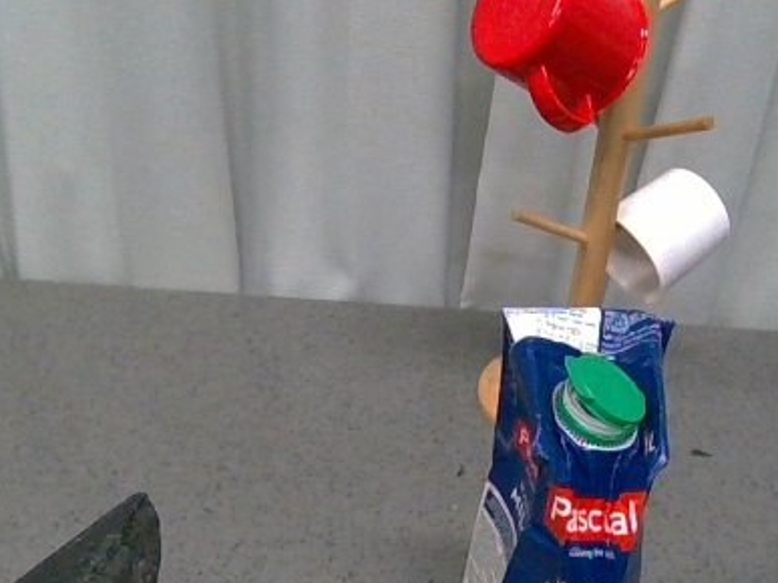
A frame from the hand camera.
forward gap from the jaw tips along the gripper's pointing direction to the red mug (centimeters): 34.8
shift to point the fingers at the red mug (centimeters; use signs: + is right and up): [6.5, 1.7]
